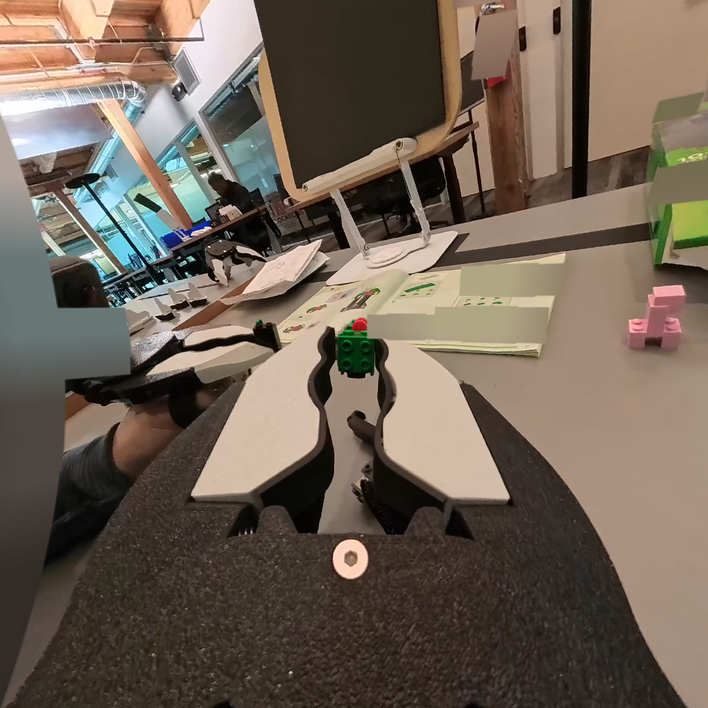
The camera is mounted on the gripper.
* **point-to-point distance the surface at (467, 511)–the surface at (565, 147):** 398.2 cm.
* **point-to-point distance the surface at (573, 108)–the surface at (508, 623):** 161.8 cm.
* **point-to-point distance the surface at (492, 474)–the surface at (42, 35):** 633.7 cm.
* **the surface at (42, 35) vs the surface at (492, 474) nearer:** The surface at (492, 474).
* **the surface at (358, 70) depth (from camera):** 40.7 cm.
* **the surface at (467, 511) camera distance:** 6.1 cm.
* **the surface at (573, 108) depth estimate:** 109.5 cm.
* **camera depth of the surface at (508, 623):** 4.3 cm.
